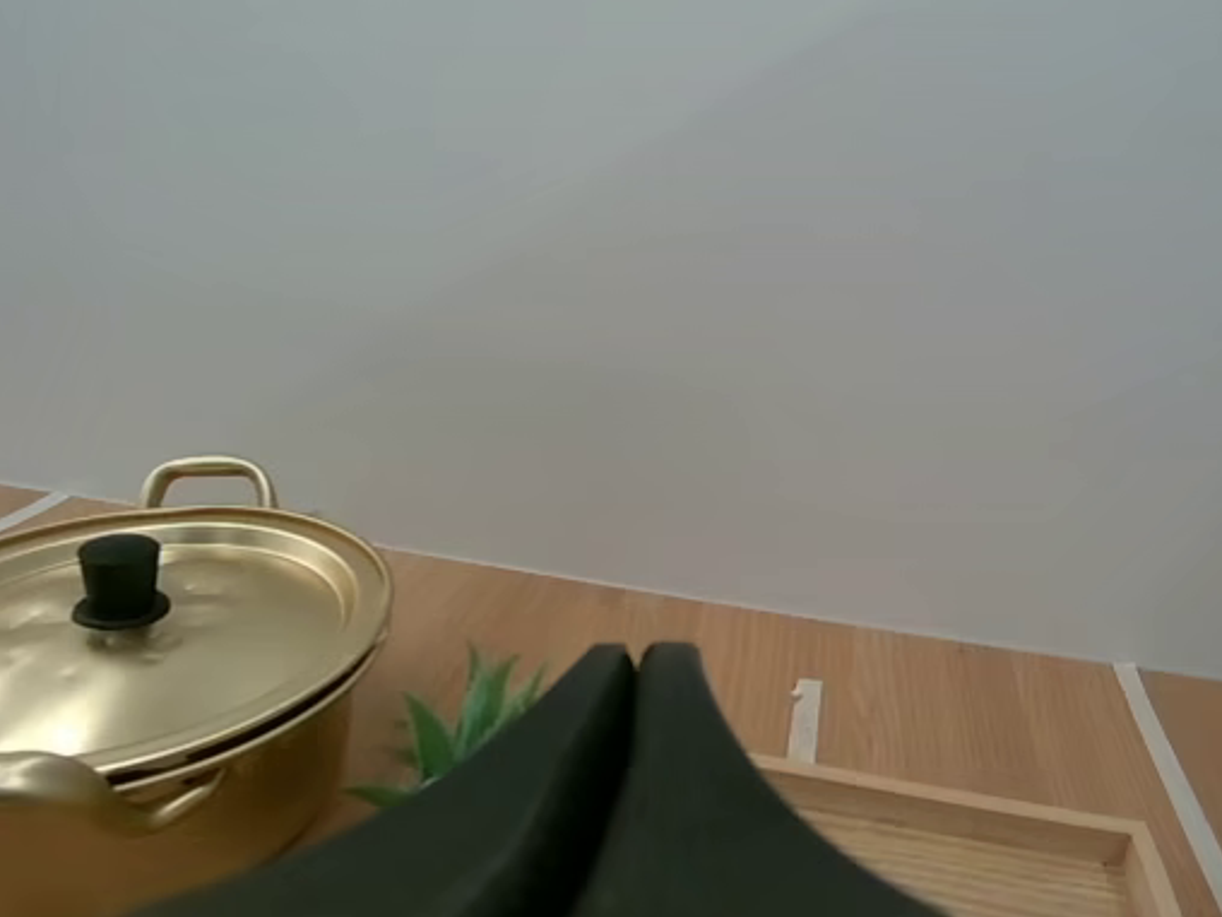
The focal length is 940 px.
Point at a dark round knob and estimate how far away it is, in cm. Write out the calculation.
Pixel: (119, 564)
Edge pixels: (121, 535), (121, 629)
Size in the image = 629 - 535 = 94 px
Actual size ≈ 3.1 cm
Distance = focal length * actual size / size in the image = 940 * 3.1 / 94 = 31.0 cm
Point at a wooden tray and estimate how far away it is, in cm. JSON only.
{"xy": [1059, 896], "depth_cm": 32.6}
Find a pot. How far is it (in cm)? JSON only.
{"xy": [171, 660], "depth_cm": 29.4}
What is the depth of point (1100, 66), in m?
0.400
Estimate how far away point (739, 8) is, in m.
0.411
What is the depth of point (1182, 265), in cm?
42.3
